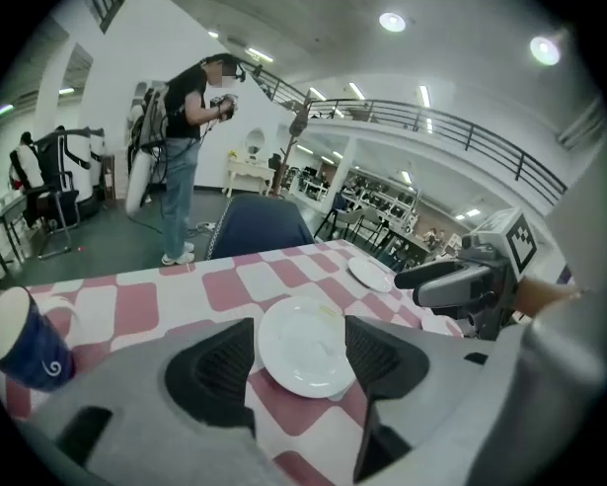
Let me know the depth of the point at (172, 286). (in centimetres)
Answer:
17.7 cm
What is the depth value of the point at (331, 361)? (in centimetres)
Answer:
17.7 cm
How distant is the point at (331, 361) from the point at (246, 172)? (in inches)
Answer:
131.8 in
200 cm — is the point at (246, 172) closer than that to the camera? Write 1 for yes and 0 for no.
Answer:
0
